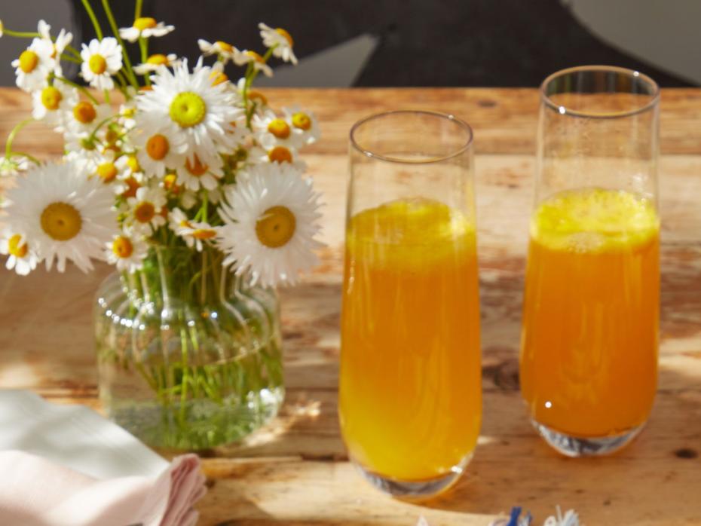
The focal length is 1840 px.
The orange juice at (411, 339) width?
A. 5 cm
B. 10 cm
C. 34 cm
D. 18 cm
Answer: A. 5 cm
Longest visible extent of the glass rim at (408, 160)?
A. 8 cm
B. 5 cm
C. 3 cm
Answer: B. 5 cm
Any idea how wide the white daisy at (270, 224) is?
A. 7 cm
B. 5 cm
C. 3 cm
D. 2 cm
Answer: B. 5 cm
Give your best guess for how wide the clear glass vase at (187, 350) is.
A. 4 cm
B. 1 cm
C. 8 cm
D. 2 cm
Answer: C. 8 cm
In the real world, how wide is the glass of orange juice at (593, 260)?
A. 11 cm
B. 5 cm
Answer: B. 5 cm
